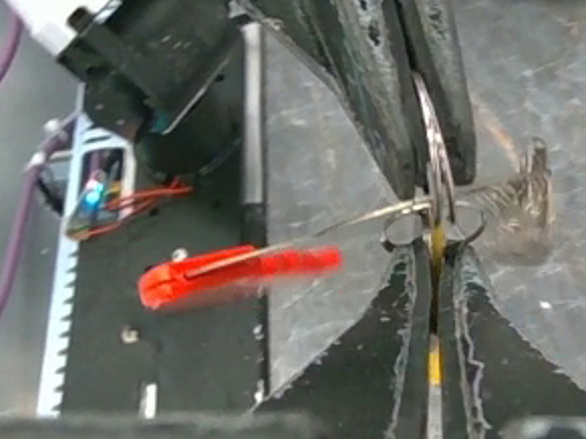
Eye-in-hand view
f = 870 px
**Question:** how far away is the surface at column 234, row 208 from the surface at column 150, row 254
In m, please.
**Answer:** Around 0.057 metres.

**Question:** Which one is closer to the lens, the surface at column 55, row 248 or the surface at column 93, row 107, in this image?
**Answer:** The surface at column 93, row 107.

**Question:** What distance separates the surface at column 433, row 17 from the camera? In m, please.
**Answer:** Around 0.128 metres.

